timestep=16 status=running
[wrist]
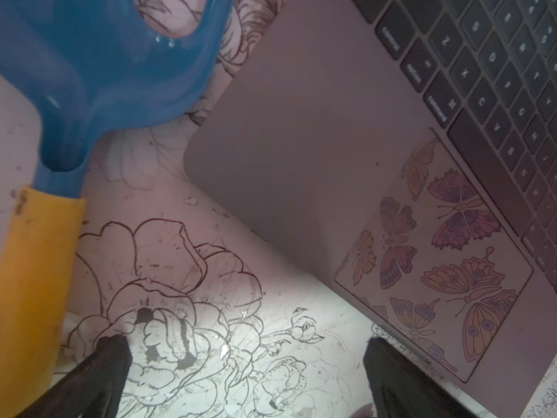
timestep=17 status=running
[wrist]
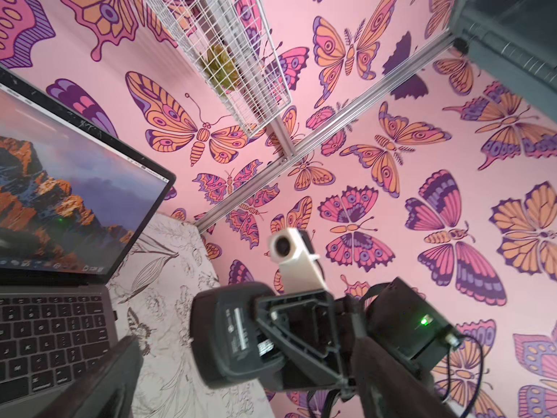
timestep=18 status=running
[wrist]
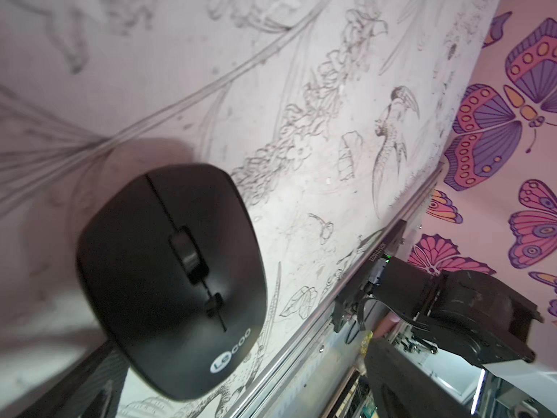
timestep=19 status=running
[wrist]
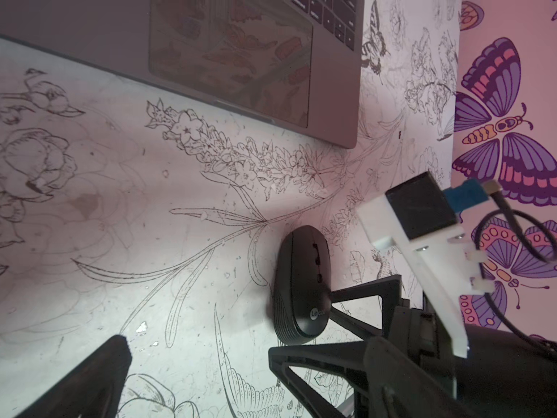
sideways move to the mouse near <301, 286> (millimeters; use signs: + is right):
43
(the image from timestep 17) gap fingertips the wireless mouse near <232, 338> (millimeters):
55
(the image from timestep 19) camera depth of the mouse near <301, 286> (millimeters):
199
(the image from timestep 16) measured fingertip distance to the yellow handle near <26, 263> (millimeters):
79
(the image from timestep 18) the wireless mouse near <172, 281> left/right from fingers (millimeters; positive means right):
-22
